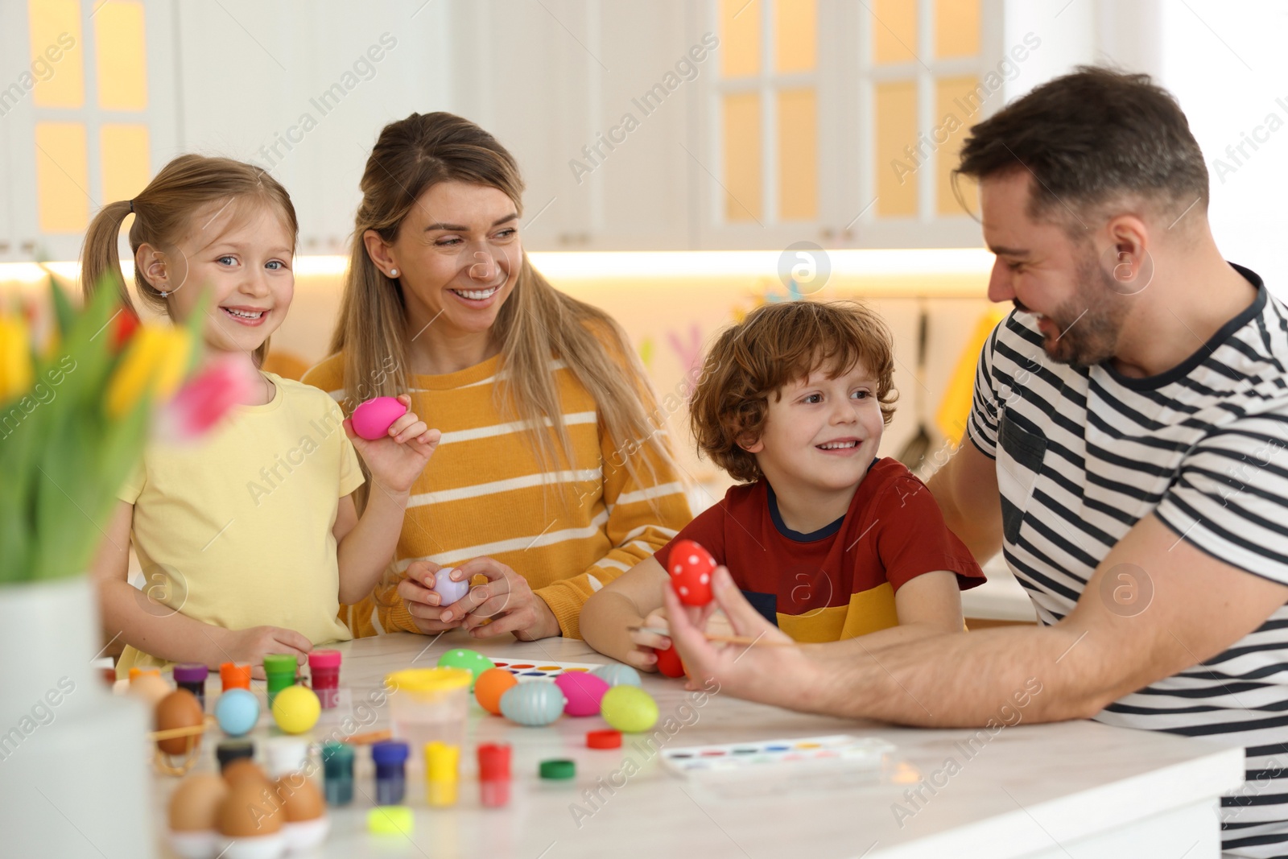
Out of the boy with curly hair at 802,491 and the paint palette at 781,755, closest to the camera is the paint palette.
In this image, the depth of the woman with blonde hair at 493,399 is roughly 228cm.
The Euclidean distance from the woman with blonde hair at 493,399 to the surface at 442,401 measures 6cm.
From the paint palette at 781,755 to the boy with curly hair at 802,491 it is 50cm.
Between the paintbrush at 718,638 and the surface at 152,381, the greater distance from the camera belongs to the paintbrush at 718,638.
